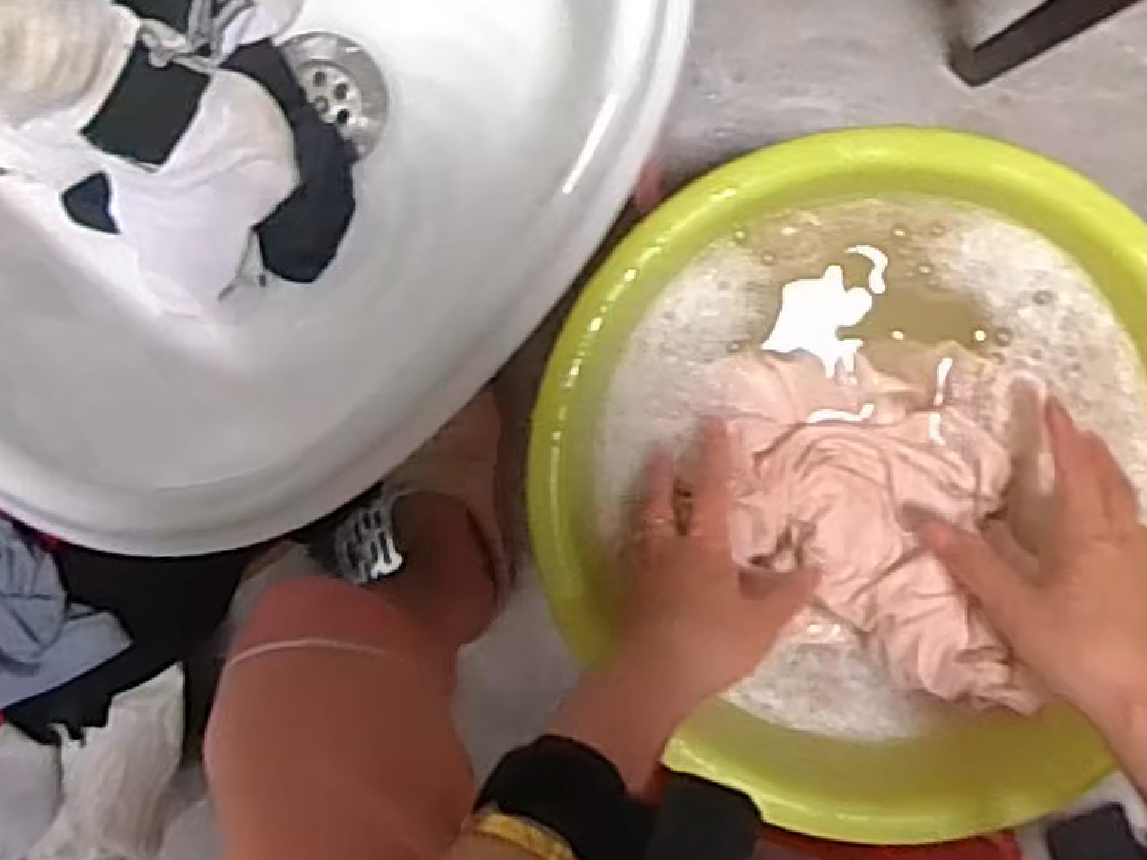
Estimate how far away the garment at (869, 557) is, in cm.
57.3
